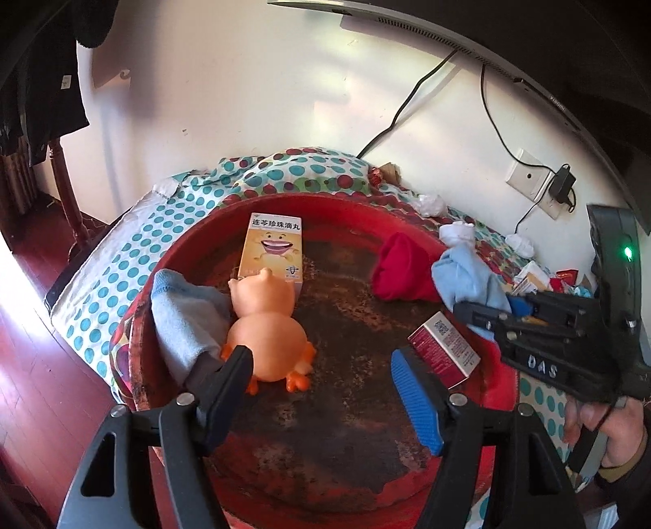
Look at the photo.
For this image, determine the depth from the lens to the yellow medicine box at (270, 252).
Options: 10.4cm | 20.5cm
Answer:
20.5cm
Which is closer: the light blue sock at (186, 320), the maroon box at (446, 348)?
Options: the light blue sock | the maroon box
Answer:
the light blue sock
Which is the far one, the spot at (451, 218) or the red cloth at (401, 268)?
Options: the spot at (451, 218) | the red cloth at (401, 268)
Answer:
the spot at (451, 218)
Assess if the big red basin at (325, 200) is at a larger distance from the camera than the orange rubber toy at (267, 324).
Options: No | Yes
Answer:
Yes
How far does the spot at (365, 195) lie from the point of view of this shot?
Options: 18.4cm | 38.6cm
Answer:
38.6cm
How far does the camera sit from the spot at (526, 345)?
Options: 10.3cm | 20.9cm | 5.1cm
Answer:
10.3cm
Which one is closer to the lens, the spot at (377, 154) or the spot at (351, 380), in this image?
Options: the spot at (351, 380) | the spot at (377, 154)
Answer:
the spot at (351, 380)
